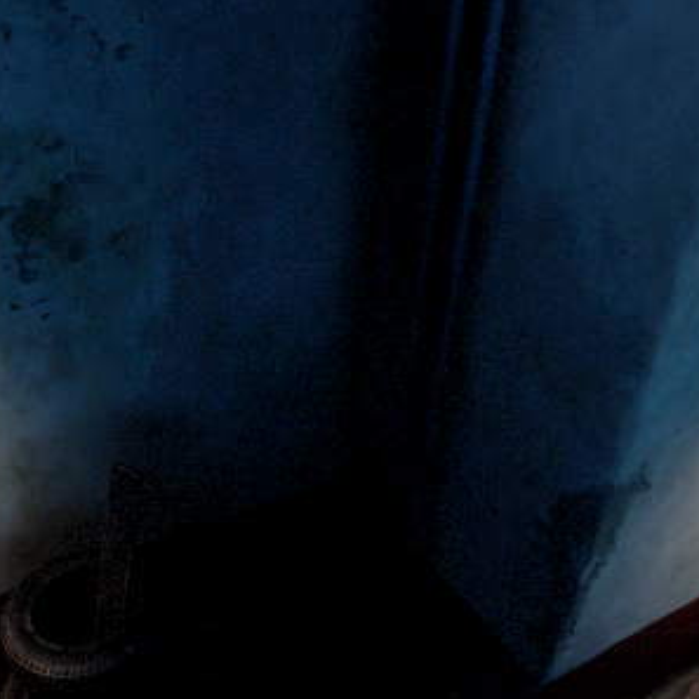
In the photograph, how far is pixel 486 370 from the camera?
318 centimetres

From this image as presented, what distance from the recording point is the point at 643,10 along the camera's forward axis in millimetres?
2248

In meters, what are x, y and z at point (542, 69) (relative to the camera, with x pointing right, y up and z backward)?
(0.63, 0.91, -2.60)

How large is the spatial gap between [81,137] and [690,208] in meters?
2.04

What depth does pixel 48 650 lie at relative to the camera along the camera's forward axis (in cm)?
283

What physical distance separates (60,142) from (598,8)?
72.1 inches

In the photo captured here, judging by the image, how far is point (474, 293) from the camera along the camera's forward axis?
10.3 feet

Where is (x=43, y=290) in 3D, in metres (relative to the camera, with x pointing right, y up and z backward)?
(-1.21, 0.22, -2.92)

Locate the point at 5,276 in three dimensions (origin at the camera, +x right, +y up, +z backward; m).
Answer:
(-1.31, 0.27, -2.82)

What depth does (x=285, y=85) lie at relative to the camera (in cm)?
310

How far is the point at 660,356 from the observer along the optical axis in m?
2.46

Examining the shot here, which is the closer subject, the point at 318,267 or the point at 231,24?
the point at 231,24

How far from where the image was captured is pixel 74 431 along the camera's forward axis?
3.28 m

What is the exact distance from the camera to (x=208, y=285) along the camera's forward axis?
3319 millimetres

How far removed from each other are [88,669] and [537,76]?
2.70m

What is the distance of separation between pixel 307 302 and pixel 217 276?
0.51m

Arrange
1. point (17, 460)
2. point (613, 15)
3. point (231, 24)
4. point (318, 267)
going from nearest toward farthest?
1. point (613, 15)
2. point (231, 24)
3. point (17, 460)
4. point (318, 267)

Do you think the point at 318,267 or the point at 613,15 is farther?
the point at 318,267

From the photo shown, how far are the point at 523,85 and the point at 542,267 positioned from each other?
617 millimetres

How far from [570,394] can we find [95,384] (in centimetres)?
197

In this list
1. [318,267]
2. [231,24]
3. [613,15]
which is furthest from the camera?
[318,267]

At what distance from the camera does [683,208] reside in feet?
7.42
